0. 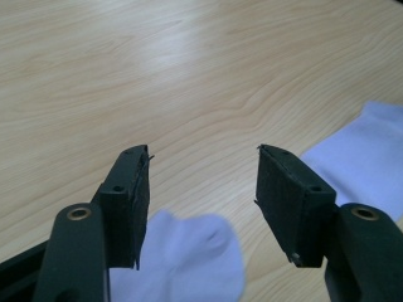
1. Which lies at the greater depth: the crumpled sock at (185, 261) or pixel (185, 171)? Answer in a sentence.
Pixel (185, 171) is more distant.
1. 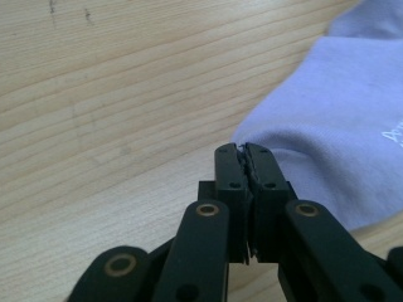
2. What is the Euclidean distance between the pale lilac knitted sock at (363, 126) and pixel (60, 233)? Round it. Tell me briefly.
About 15 cm.
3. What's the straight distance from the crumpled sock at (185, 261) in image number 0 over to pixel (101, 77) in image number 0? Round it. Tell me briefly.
About 20 cm apart.
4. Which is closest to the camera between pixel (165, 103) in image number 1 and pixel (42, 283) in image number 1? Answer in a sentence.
Pixel (42, 283) in image number 1 sits closer.
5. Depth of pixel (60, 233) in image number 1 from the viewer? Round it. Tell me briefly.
Close to 13 cm.
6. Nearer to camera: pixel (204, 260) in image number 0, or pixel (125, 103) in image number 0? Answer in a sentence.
Pixel (204, 260) in image number 0 is closer to the camera.
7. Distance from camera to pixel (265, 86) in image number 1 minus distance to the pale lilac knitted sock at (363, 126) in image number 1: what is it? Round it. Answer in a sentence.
Pixel (265, 86) in image number 1 sits 3 cm further back.
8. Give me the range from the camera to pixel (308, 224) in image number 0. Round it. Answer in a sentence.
It's 8 cm away.
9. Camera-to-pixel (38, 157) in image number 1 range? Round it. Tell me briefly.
Around 14 cm.
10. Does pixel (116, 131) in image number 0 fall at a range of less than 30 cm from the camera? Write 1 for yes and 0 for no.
1
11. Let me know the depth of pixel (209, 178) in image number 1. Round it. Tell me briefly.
Estimated at 14 cm.
